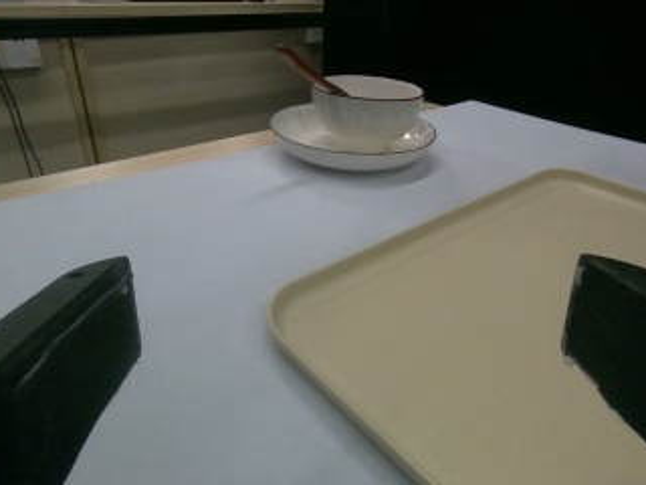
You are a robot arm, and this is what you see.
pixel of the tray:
[505, 312]
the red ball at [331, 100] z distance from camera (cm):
Not in view.
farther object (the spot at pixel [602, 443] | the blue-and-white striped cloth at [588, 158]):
Blue-and-white striped cloth not found.
